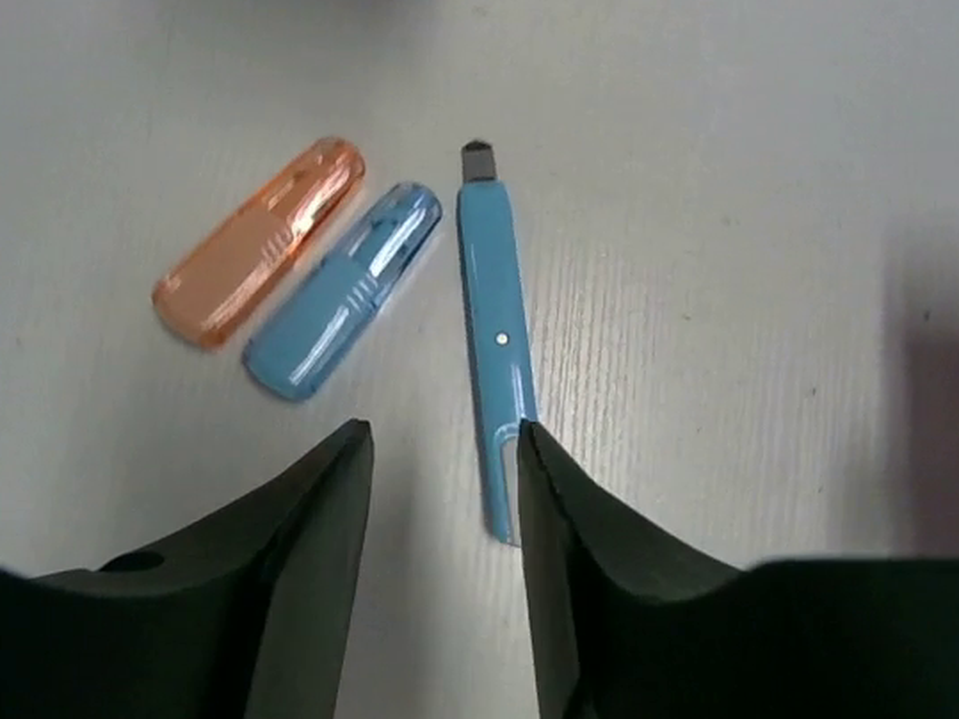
true distance the thin blue pen at (497, 333) to the blue capsule at (344, 289): 2 inches
width of the blue capsule at (344, 289): 1 inch
